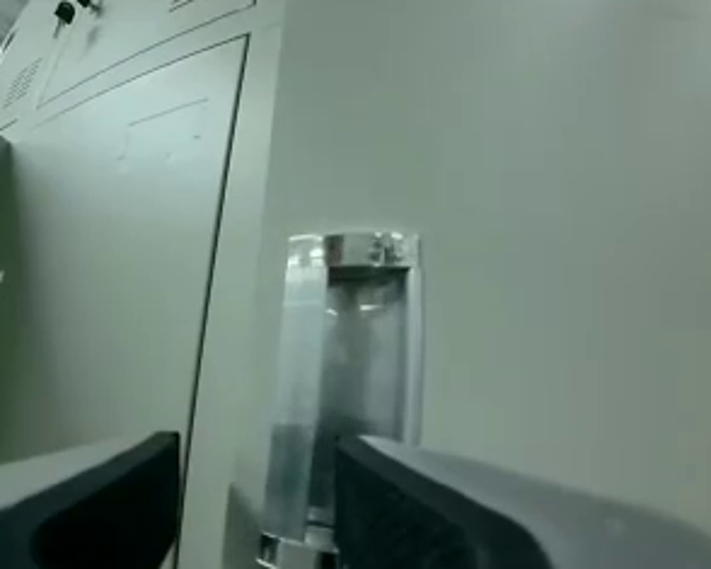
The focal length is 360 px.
As seen in the photo, which lies farther from the camera: the spot at pixel <143, 378> or the spot at pixel <327, 432>?
the spot at pixel <143, 378>
Estimate the real-world distance between the spot at pixel <143, 378> and the spot at pixel <337, 25>. No need to be exact.
8 in
The spot at pixel <392, 364> vs the spot at pixel <337, 25>, which is nearer the lens?
the spot at pixel <392, 364>
